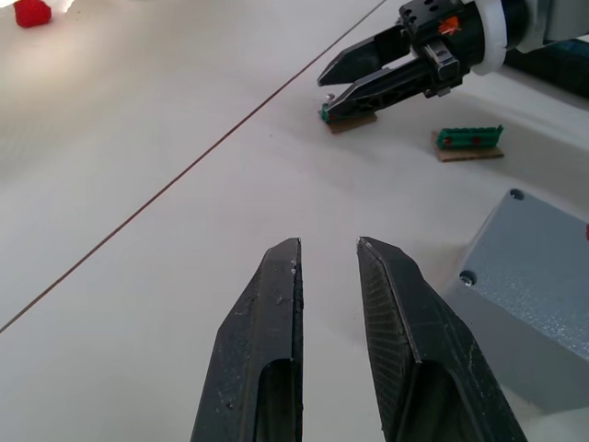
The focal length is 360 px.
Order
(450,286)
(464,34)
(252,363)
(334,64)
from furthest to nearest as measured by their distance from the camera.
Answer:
(334,64), (464,34), (450,286), (252,363)

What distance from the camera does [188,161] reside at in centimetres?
28.4

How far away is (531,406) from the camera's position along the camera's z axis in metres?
0.18

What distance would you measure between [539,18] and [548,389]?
8.40 inches

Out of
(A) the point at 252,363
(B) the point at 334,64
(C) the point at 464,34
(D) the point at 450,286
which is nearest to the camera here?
(A) the point at 252,363

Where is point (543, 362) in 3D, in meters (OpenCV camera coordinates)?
(0.108, 0.062, 0.155)

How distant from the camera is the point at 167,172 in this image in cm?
27.7

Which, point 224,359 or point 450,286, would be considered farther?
point 450,286

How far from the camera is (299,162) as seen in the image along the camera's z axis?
281 mm

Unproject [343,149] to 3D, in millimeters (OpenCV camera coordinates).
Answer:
(38, -56, 288)

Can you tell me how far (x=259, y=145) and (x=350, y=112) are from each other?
75mm

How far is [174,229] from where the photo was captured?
0.25m

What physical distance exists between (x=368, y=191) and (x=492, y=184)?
0.307 ft

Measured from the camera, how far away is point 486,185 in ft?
0.88

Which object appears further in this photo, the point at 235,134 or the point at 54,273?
the point at 235,134

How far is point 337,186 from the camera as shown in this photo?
26.6cm

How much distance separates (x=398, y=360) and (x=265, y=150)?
0.24 metres

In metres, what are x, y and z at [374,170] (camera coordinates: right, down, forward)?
(0.060, -0.037, 0.275)

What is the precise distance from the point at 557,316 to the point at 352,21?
1.242ft

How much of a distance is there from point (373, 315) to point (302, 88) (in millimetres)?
291

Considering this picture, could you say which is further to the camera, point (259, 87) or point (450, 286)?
point (259, 87)

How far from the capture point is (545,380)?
0.532ft

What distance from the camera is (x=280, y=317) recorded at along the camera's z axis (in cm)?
6.5
